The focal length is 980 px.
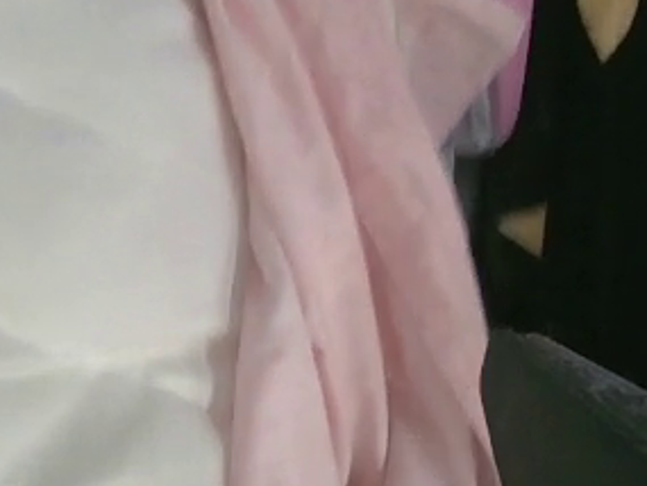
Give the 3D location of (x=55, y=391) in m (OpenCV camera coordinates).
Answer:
(-0.074, 0.041, 0.261)

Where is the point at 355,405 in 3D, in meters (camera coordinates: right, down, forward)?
(0.010, 0.056, 0.343)

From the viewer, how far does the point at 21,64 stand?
10.02 inches

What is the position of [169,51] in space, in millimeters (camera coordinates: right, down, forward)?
(-49, -60, 304)

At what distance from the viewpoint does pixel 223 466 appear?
305 millimetres

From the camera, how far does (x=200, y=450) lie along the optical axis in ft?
0.977

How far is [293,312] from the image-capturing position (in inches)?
12.56

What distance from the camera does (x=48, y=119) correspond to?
26.3 centimetres

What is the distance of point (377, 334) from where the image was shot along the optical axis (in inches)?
13.71

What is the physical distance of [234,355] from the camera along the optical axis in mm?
317

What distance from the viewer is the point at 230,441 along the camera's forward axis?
0.308m

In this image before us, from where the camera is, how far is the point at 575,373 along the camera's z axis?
121mm
